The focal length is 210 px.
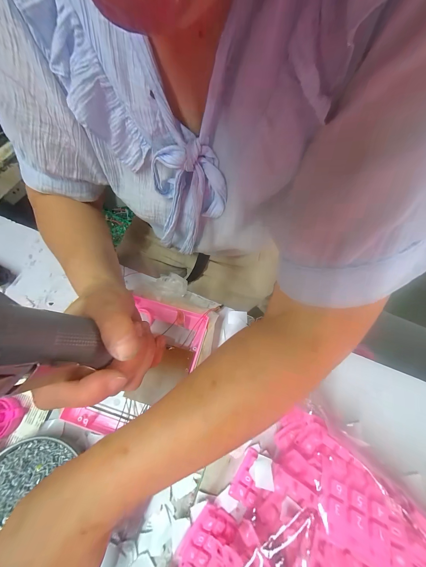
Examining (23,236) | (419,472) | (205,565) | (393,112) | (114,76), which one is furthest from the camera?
(23,236)

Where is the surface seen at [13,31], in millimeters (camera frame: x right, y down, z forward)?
(-157, -199, 165)

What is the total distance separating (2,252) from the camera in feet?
1.22

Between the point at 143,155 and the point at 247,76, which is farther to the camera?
the point at 143,155

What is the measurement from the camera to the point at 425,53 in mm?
97

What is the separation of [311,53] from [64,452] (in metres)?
0.43

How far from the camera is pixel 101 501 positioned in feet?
0.53

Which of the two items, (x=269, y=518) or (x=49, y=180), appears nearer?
(x=269, y=518)

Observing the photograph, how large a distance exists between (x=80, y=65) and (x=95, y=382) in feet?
0.78

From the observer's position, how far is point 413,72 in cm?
10.1

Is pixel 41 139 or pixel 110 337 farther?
pixel 41 139

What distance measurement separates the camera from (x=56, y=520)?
15.5 cm

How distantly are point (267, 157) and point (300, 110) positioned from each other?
34 mm

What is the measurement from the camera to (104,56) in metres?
0.16

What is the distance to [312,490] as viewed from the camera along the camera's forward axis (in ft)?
0.62

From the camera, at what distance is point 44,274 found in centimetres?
36.0

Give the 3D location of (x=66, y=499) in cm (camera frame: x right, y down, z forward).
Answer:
(-11.2, 16.5, 16.0)

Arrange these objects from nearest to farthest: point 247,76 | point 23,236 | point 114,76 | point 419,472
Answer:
1. point 247,76
2. point 114,76
3. point 419,472
4. point 23,236

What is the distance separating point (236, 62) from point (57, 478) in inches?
13.35

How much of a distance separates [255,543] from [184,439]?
13.4 centimetres

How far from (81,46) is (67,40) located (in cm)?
1.1

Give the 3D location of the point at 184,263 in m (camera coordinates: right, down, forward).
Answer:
(-0.063, -0.044, 0.464)

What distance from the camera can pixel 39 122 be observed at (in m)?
0.21
